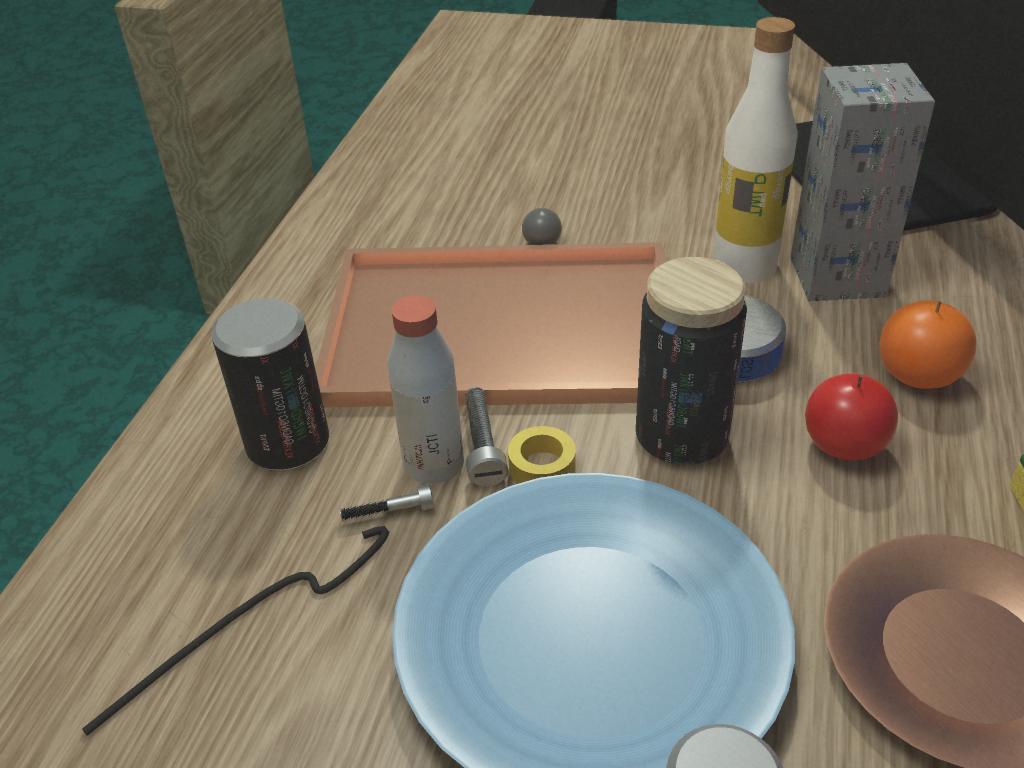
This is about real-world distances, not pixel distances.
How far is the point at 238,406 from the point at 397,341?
13.9 centimetres

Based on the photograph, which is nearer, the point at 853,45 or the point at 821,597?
the point at 821,597

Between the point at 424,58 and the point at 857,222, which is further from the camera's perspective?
the point at 424,58

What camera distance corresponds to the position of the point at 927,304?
0.814 meters

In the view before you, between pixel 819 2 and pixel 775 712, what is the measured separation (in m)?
0.818

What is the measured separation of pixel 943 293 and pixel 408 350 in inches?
20.23

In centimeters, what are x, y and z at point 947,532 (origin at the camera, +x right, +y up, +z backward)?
(30.5, -10.4, -72.5)

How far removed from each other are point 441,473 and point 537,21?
0.867 m

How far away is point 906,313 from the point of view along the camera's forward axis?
813mm

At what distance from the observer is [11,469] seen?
2.156 meters

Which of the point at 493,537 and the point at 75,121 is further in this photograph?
the point at 75,121

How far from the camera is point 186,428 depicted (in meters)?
0.837

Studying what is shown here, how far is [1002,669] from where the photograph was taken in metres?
0.637

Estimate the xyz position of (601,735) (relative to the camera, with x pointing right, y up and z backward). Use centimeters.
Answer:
(5.3, -20.9, -61.5)

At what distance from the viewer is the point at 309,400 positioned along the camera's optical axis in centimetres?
76.7

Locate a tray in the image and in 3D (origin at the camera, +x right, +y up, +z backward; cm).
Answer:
[496, 320], at (-1.4, 5.7, -92.2)

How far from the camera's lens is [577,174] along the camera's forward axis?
3.649 feet

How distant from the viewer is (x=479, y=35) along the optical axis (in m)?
1.397
